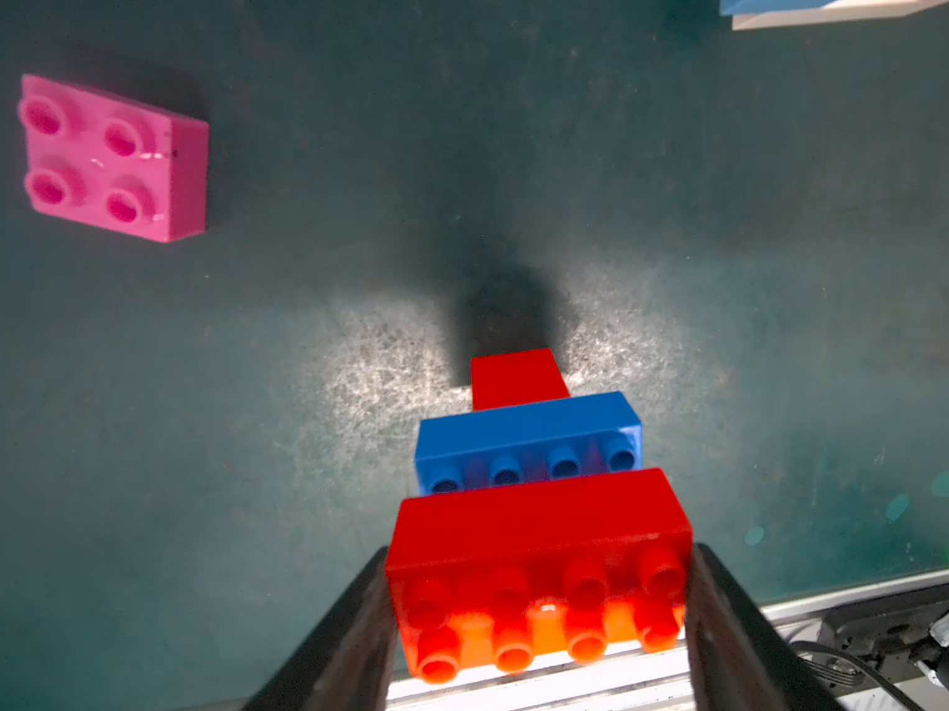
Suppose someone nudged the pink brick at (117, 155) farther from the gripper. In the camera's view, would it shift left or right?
left
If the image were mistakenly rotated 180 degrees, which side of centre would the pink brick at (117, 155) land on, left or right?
right
